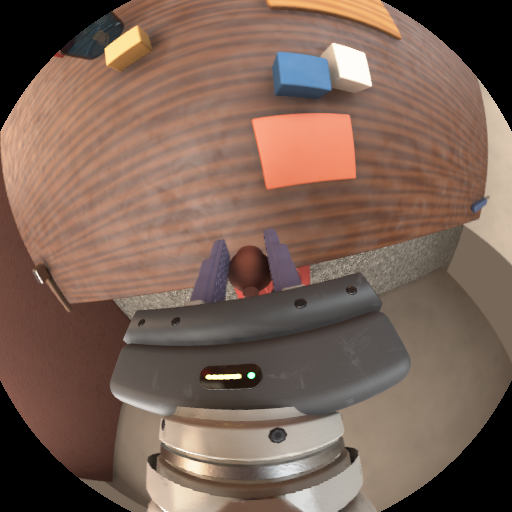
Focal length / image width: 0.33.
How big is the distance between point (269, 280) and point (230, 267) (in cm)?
3.3

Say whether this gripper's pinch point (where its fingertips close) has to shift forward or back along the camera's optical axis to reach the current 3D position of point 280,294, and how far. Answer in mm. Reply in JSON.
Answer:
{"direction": "back", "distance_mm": 87}

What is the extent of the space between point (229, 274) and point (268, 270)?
3.1cm

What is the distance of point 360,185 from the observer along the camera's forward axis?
0.722 ft

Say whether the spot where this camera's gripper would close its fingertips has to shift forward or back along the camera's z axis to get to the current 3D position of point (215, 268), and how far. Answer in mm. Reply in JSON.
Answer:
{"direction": "back", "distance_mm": 40}

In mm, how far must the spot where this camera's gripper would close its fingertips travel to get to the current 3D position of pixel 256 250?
17

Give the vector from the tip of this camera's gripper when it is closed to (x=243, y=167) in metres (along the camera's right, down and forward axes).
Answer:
(-0.008, -0.106, 0.053)

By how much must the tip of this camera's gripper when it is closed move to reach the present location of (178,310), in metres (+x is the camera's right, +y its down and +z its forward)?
(-0.025, 0.035, -0.085)

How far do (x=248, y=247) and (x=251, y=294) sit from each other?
0.143 ft

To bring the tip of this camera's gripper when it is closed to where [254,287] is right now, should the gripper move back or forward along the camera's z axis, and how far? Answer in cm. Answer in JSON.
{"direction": "back", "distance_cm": 3.3}

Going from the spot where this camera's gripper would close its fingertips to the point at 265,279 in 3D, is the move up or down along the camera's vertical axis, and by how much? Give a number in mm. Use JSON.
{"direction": "down", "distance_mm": 29}

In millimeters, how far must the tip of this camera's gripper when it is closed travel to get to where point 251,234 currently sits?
110

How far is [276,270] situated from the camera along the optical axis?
9.8 cm

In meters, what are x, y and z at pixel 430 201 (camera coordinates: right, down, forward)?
(0.394, -0.123, 0.228)

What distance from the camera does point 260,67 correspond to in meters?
0.12

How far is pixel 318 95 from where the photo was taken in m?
0.14

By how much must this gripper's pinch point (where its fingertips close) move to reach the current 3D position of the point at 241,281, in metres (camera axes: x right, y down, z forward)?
(-0.002, 0.029, -0.029)

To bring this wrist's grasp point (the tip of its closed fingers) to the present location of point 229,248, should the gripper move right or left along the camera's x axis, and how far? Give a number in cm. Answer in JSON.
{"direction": "left", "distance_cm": 3.3}

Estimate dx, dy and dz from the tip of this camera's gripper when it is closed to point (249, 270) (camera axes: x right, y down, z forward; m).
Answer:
(0.004, 0.021, -0.028)

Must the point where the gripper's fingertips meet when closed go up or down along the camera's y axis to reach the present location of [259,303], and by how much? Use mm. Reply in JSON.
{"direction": "down", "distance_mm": 29}
